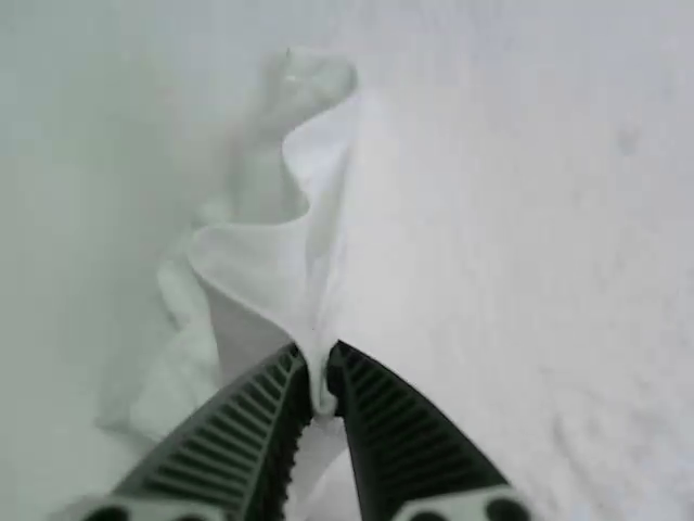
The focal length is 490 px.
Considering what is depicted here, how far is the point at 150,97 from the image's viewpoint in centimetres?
24.9

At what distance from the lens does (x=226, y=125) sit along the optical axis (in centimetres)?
23.7

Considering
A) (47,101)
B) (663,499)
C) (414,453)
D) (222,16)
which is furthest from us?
(47,101)

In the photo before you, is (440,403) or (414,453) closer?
(414,453)

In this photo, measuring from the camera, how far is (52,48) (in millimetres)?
266

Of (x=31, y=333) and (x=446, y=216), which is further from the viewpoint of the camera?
(x=31, y=333)

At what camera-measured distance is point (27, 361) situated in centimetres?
28.0

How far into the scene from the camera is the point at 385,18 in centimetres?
21.2

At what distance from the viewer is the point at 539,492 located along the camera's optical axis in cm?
20.0

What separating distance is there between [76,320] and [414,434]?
23.6 cm

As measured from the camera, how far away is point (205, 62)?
23.9 centimetres

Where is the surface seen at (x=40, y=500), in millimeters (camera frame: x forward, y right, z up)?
(280, -177, -138)

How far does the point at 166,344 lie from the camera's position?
0.249 meters

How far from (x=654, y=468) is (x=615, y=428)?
0.065 feet

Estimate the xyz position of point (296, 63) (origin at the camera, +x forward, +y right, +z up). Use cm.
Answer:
(22.4, -2.3, 9.0)

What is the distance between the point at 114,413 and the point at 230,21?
209 mm

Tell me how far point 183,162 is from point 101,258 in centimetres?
7.1

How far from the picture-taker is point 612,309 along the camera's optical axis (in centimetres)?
19.0

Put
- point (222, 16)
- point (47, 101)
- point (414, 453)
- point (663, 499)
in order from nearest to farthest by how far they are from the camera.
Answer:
point (414, 453)
point (663, 499)
point (222, 16)
point (47, 101)

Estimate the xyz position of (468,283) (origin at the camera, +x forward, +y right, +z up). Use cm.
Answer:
(20.6, 5.1, -1.0)

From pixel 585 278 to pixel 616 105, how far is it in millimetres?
67

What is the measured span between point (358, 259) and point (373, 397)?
11.5 centimetres

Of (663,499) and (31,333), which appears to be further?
(31,333)
